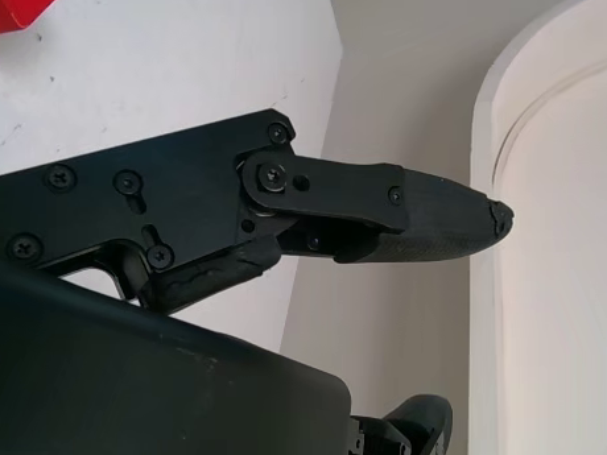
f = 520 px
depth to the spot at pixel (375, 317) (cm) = 66.3
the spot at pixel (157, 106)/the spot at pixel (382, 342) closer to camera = spot at pixel (157, 106)
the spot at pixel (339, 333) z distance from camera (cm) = 66.8
